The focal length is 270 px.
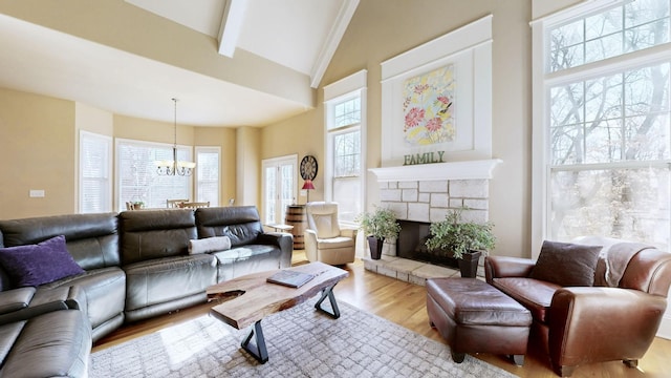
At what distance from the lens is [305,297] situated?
76.0 inches

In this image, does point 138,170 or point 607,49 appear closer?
point 607,49

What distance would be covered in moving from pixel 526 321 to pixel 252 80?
15.2 feet

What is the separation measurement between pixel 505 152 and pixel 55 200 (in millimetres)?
7026

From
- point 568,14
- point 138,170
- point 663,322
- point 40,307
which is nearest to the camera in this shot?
point 40,307

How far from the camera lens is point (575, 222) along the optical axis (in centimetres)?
265

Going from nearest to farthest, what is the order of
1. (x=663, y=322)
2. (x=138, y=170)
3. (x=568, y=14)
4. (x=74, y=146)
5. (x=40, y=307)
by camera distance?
(x=40, y=307)
(x=663, y=322)
(x=568, y=14)
(x=74, y=146)
(x=138, y=170)

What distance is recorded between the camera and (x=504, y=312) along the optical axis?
178cm

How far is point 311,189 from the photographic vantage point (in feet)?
17.4

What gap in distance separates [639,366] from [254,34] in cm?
551

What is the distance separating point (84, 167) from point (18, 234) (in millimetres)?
3852

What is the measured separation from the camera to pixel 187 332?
220 centimetres

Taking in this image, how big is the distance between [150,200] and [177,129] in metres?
1.81

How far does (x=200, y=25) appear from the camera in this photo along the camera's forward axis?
12.5 feet

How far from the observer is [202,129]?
273 inches

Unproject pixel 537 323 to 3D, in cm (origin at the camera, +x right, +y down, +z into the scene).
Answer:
(139, 93, 184)

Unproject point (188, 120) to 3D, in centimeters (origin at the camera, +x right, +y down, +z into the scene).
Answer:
(-346, -161, 630)

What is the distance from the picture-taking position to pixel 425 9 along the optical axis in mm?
3742

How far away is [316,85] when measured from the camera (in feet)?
17.6

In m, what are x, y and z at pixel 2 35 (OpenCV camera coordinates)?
(-3.57, -1.65, 2.87)

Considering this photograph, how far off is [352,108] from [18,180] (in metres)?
5.65

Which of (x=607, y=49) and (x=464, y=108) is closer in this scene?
(x=607, y=49)
